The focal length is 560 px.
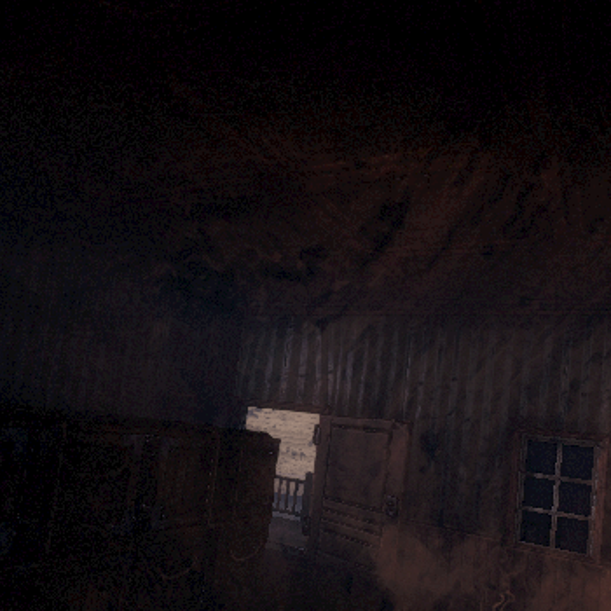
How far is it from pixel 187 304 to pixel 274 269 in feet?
5.55

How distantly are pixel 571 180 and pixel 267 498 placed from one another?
4124mm

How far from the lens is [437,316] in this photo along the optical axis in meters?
8.16

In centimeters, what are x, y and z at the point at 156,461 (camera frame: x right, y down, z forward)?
(-124, 130, 441)

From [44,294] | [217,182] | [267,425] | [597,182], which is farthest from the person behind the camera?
[267,425]

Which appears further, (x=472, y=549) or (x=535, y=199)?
(x=472, y=549)

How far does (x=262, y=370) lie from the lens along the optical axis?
922cm

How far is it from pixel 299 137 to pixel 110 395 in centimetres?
439

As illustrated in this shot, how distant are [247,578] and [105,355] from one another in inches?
127

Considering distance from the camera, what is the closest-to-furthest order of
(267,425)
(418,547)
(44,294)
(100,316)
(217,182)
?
(217,182), (44,294), (100,316), (418,547), (267,425)

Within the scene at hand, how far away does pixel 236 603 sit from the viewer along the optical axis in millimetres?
5436

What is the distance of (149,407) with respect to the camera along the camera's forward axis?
7.52m

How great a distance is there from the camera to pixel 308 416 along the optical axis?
21782mm

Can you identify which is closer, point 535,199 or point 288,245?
point 535,199

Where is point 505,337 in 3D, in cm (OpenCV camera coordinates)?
(262, 47, 768)

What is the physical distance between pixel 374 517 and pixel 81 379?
4203 mm

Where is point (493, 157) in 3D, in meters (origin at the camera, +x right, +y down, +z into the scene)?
(1.27, -0.99, 4.14)

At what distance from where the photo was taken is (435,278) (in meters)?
7.08

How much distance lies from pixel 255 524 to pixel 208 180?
353cm

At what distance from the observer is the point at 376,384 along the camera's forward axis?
8.29m

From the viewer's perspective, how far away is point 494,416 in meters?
7.47

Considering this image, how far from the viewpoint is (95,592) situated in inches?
147

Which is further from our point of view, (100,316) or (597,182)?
(100,316)
